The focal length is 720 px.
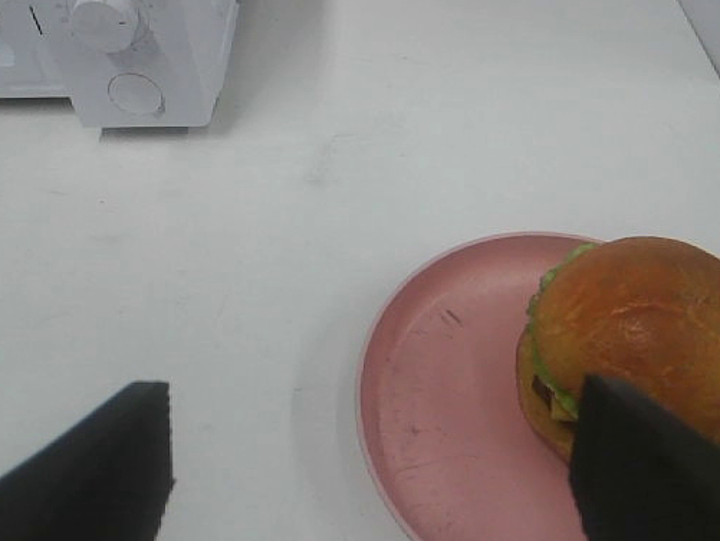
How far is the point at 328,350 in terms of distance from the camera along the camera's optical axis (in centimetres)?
41.4

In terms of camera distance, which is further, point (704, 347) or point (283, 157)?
point (283, 157)

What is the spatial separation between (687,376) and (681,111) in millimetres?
315

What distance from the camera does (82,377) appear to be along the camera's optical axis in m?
0.408

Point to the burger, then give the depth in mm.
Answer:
(656, 338), 297 mm

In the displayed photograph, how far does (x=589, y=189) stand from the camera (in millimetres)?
488

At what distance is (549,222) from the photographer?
47.0 cm

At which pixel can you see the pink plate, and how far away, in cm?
(437, 430), 37.6 cm

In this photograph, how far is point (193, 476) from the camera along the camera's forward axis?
370 mm

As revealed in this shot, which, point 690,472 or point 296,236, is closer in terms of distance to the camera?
point 690,472

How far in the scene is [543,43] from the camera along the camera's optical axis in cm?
59.5

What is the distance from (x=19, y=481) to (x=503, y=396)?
0.325 meters

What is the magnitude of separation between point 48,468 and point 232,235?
15.26 inches

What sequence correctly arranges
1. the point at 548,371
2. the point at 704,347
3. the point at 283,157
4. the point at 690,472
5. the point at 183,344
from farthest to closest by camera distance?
1. the point at 283,157
2. the point at 183,344
3. the point at 548,371
4. the point at 704,347
5. the point at 690,472

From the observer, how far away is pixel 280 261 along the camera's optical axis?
1.496ft

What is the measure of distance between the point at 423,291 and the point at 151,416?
1.012ft

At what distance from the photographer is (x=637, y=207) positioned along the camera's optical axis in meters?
0.476

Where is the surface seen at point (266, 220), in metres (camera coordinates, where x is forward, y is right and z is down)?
(0.478, -0.062, -0.033)

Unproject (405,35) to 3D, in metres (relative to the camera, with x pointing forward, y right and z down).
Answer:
(0.609, 0.039, -0.201)
